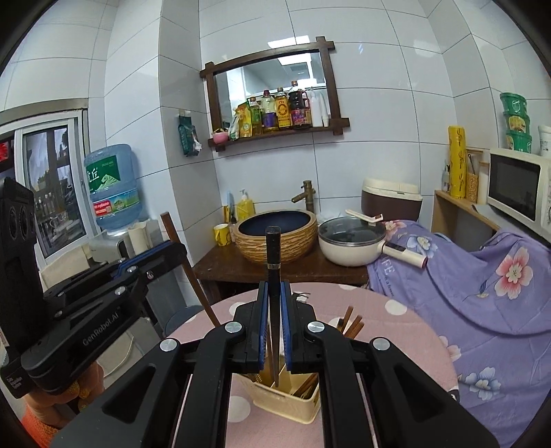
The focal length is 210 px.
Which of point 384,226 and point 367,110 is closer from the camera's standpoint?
point 384,226

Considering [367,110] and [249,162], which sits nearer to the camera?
[367,110]

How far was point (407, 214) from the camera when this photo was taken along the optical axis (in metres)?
0.818

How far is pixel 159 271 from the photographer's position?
0.126 m

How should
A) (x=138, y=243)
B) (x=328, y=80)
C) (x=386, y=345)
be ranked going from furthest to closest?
(x=328, y=80) > (x=138, y=243) > (x=386, y=345)

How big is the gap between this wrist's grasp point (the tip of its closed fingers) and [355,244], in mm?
641

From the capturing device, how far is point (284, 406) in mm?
265

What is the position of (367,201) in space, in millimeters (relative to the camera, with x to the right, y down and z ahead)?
(419, -138, 896)

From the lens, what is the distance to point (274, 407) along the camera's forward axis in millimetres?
291

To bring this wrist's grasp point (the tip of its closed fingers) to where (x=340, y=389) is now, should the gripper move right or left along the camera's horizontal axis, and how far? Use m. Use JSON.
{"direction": "right", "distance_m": 0.018}

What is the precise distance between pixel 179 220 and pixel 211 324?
1.732 ft

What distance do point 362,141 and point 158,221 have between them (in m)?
1.119

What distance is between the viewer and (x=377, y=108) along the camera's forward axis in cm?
86.5

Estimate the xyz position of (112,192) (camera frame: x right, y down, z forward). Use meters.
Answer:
(-0.706, -0.172, 0.707)

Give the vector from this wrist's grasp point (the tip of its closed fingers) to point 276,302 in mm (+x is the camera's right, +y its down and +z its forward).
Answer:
(-1, 4, -12)

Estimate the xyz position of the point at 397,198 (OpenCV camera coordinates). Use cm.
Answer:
(52.6, -14.4, 79.5)

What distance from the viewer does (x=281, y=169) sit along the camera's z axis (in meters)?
1.118

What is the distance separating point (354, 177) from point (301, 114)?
17.01 inches

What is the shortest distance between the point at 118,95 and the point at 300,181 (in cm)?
116.0

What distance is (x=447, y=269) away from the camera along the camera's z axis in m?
0.553

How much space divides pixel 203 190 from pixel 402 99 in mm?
1197

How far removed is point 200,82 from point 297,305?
1359 mm

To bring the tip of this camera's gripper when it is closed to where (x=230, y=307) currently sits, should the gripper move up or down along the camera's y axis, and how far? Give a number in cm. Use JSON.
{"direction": "down", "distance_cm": 21.3}

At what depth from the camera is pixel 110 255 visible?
2.371 ft

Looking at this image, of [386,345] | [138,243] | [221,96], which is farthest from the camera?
[221,96]

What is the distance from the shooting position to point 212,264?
96.9 cm
